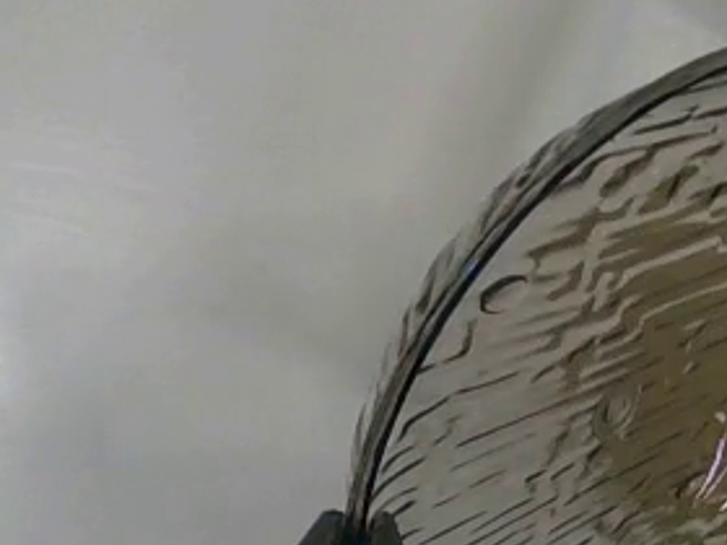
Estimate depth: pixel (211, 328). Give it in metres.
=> About 0.442 metres from the camera.
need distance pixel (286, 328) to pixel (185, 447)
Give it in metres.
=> My estimate is 0.068 metres.
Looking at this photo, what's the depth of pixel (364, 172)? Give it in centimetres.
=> Estimated at 46.9 centimetres.
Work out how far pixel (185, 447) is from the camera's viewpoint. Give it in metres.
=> About 0.434 metres.
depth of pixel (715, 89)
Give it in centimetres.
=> Roughly 16.8 centimetres from the viewpoint.
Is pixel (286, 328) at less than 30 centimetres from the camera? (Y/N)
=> N
